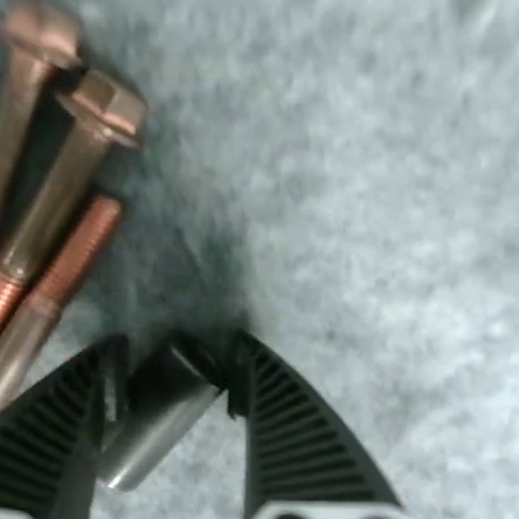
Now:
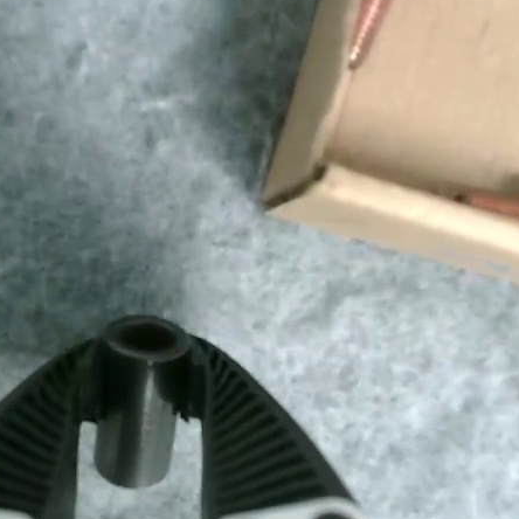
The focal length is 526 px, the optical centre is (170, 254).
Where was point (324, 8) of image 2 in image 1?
out of view
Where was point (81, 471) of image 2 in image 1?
hidden
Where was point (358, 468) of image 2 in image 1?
out of view
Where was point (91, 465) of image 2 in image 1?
hidden
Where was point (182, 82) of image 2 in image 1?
out of view
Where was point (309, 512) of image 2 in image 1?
on the gripper
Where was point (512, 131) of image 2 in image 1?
out of view
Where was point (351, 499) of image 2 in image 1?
on the gripper
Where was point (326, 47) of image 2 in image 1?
out of view
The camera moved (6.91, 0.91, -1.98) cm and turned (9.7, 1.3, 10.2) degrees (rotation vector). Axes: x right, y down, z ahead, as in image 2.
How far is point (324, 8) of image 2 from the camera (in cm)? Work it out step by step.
Match in image 1: out of view, so can't triangulate
Estimated depth: about 11.4 cm
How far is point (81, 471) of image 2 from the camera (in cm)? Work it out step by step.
Match in image 1: hidden, so can't triangulate
Estimated depth: about 13.4 cm
